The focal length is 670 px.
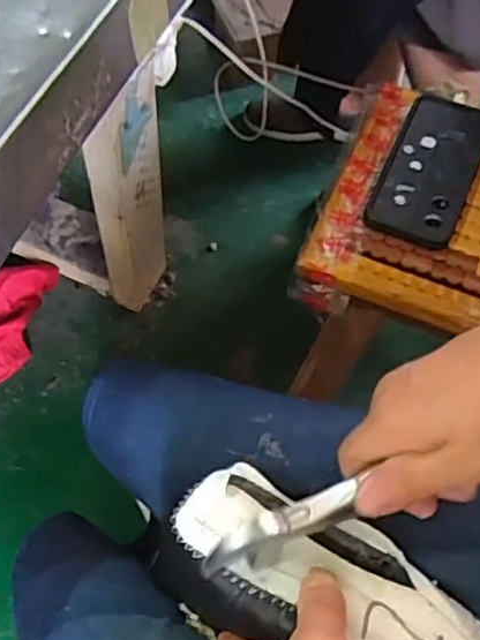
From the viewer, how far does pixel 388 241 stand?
2.062 ft

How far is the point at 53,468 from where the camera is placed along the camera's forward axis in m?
0.967

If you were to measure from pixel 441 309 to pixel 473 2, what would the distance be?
0.417 m

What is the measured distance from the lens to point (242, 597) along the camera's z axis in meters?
0.352

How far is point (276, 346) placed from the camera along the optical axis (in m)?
1.007

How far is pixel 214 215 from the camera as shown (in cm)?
125.2

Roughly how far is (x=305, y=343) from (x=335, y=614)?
691 mm

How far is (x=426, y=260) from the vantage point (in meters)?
0.623

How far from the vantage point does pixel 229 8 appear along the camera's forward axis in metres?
1.340

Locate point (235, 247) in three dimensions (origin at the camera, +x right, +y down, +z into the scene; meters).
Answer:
(-0.011, -0.121, 1.201)

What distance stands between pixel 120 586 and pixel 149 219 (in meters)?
0.601

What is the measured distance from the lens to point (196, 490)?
15.29 inches

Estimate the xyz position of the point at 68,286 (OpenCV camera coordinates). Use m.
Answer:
(-0.293, -0.053, 1.131)

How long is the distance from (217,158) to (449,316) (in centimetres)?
81.6

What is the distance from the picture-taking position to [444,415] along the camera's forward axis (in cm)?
32.3

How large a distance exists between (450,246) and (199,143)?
0.817 metres

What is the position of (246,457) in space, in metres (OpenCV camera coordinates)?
(0.003, 0.088, 0.416)
